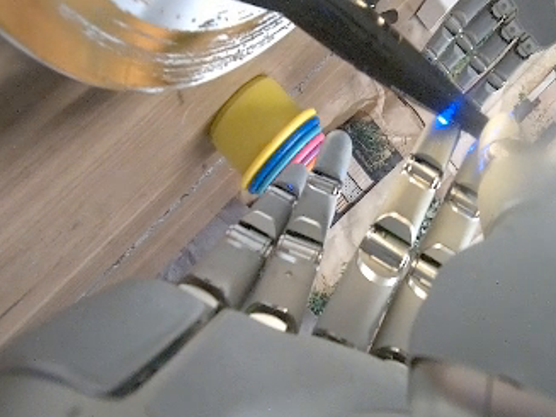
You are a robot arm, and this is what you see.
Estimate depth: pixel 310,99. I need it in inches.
about 22.1 inches
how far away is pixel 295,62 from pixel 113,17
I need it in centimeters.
about 24.6 centimeters
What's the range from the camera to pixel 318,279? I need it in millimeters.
about 666 millimeters
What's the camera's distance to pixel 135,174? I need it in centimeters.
about 27.1 centimeters
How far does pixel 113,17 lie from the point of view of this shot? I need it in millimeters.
about 135 millimeters
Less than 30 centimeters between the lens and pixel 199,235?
no
